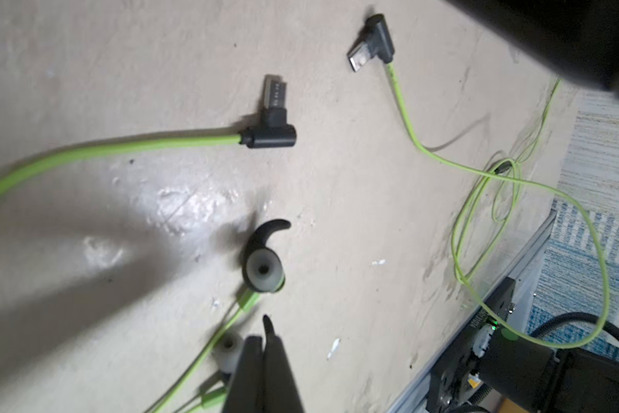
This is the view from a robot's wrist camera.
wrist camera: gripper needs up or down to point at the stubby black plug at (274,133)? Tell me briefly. Up in the wrist-cam view.
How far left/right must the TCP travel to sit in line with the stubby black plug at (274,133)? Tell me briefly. Around 0.001 m right.
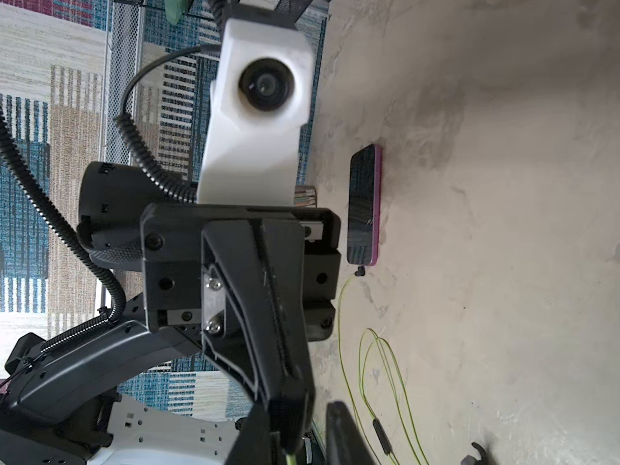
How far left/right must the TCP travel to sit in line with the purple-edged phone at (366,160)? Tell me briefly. Around 0.088 m right.
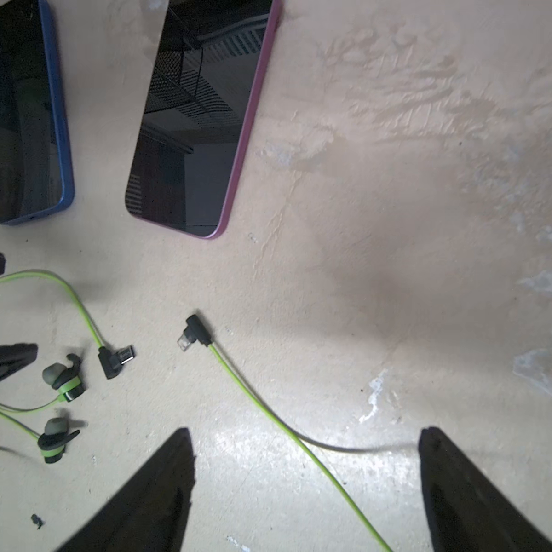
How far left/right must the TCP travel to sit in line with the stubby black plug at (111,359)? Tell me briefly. Around 0.129 m left.
